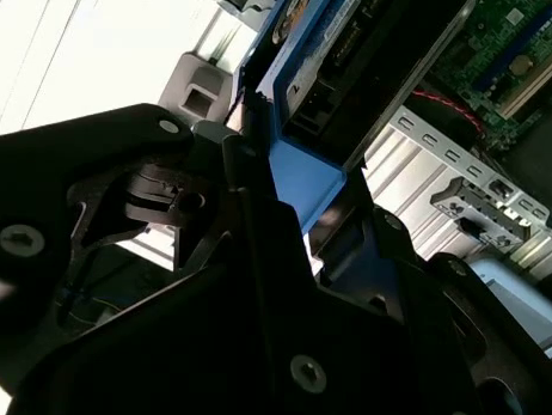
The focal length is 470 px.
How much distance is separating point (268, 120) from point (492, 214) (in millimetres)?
333

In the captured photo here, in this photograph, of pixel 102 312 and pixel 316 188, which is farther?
pixel 102 312

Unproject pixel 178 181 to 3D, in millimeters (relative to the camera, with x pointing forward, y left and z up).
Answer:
(104, 22, 6)

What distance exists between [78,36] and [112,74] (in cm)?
4.8

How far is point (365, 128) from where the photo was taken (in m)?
0.13

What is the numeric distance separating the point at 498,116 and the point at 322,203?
16.34 inches

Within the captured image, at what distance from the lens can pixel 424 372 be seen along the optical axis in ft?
0.26

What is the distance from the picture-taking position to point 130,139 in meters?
0.10

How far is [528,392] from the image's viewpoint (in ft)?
0.33

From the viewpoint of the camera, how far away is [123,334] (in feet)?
0.22

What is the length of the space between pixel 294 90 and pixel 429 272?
0.210 feet

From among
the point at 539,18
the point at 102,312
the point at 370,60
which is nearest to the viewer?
the point at 370,60

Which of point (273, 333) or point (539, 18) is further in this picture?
point (539, 18)

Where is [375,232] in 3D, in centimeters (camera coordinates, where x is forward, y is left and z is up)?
(11.9, -2.5, -0.6)

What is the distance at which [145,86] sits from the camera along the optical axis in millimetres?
483

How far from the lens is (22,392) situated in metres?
0.06

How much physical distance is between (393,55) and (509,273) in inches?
21.27

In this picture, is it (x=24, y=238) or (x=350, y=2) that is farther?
(x=350, y=2)

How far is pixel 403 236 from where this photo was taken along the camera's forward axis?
0.12 meters

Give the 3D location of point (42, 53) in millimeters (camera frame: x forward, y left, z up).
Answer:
(462, 237, 156)

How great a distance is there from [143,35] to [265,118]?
36.4 centimetres

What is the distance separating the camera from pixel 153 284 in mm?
1713

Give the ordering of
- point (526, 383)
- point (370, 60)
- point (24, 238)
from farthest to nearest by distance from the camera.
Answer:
point (370, 60) → point (526, 383) → point (24, 238)
